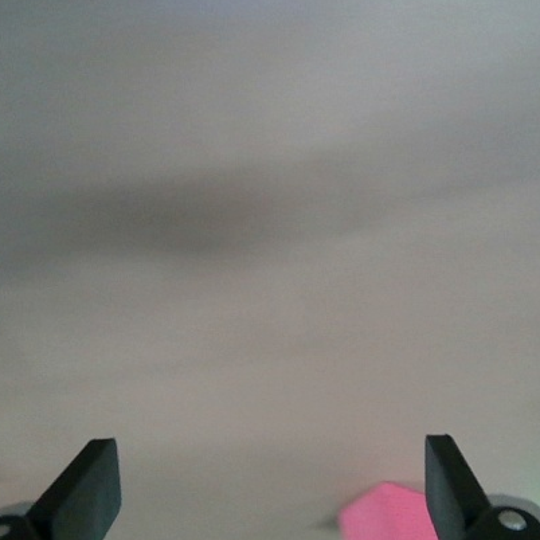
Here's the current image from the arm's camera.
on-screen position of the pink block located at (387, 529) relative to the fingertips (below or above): below
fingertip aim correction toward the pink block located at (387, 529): 7.4 cm right, then 18.1 cm down
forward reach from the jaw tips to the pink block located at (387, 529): 21.6 cm
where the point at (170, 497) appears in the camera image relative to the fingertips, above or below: below
